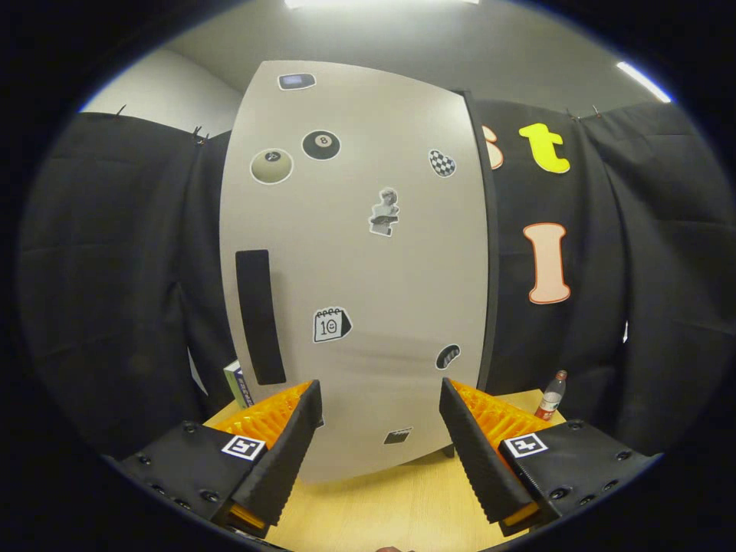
Need depth of the small box at pixel (236,382) from the camera. No need to be exact. -> That's 54 cm.
Estimate the distance that separates point (507,428) and the red label at pixel (552,395). No need to be exact. -> I'd say 67 cm.
Give me the range from the camera to the red label at pixel (552,395). No need to be exact. -> That's 48 cm.
What distance is there between the small box at pixel (236,382) and point (530,208)? No need to be exact. -> They're about 106 cm apart.
Length of the straight line joining point (507,210) and point (581,187)? No need to be exact. -> It's about 37 cm.
Is point (503,192) further away from the camera than point (507,428)? -> yep
distance from camera to point (530,208)? No need to be exact. -> Around 68 cm.
